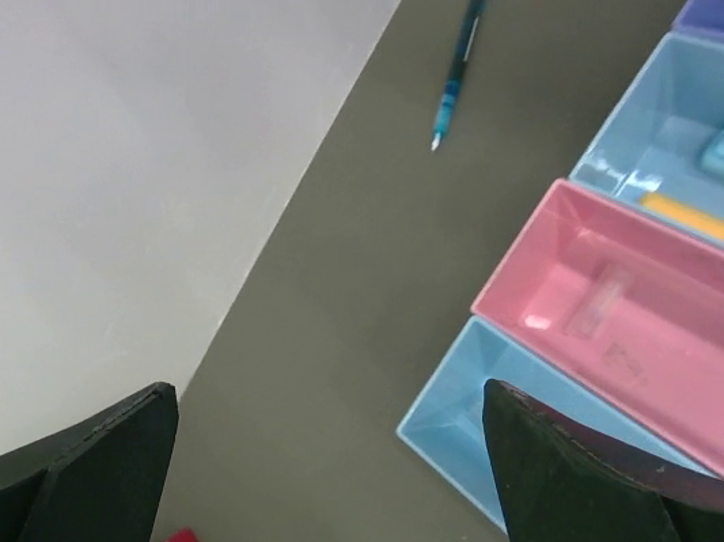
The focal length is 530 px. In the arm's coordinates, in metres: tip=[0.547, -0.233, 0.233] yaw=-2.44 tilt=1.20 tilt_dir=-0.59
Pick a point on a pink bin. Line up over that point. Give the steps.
Pink bin: at (637, 309)
Going straight down, the gripper lands at: (534, 425)
Offset right in the image ≈ 0.060 m
Offset up in the image ≈ 0.058 m
Image right, in the arm's axes = (cos(yaw), sin(yaw)) = (cos(-2.44), sin(-2.44)) = (-0.764, -0.645)
Image up, in the arm's axes = (-sin(yaw), cos(yaw)) = (0.645, -0.764)
Move = offset right * image right + offset up * image up = 0.060 * (-0.764, -0.645) + 0.058 * (0.645, -0.764) = (-0.008, -0.083) m
Goal = tip + move = (0.547, -0.233) + (-0.008, -0.083) = (0.539, -0.316) m
Length of the move = sqrt((-0.008)^2 + (-0.083)^2) = 0.083 m
Lined up already (within 0.02 m)? 0.083 >= 0.02, so no
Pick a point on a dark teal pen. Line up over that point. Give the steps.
Dark teal pen: at (469, 19)
Going straight down, the gripper lands at: (534, 425)
Offset right in the image ≈ -0.013 m
Offset up in the image ≈ 0.276 m
Image right, in the arm's axes = (cos(yaw), sin(yaw)) = (cos(-2.44), sin(-2.44)) = (-0.764, -0.645)
Image up, in the arm's axes = (-sin(yaw), cos(yaw)) = (0.645, -0.764)
Move = offset right * image right + offset up * image up = -0.013 * (-0.764, -0.645) + 0.276 * (0.645, -0.764) = (0.188, -0.202) m
Goal = tip + move = (0.547, -0.233) + (0.188, -0.202) = (0.735, -0.435) m
Length of the move = sqrt(0.188^2 + (-0.202)^2) = 0.276 m
Lined up already (within 0.02 m)? 0.276 >= 0.02, so no
